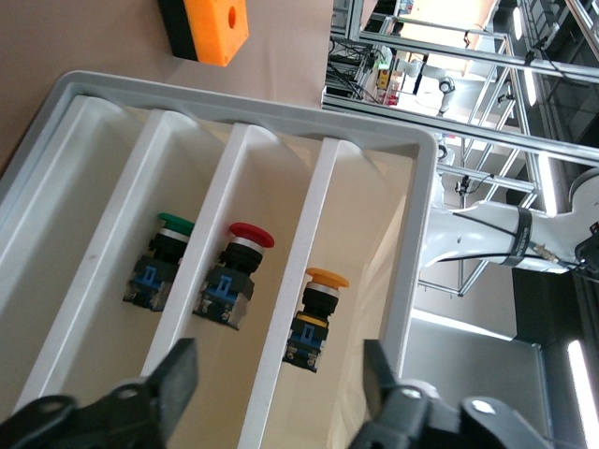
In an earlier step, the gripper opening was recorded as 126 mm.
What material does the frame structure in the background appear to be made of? Metal
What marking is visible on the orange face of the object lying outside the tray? A round, darker spot
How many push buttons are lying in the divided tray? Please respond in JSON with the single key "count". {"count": 3}
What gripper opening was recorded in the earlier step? The recorded gripper opening was 126 mm.
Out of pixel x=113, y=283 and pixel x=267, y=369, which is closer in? Pixel x=267, y=369.
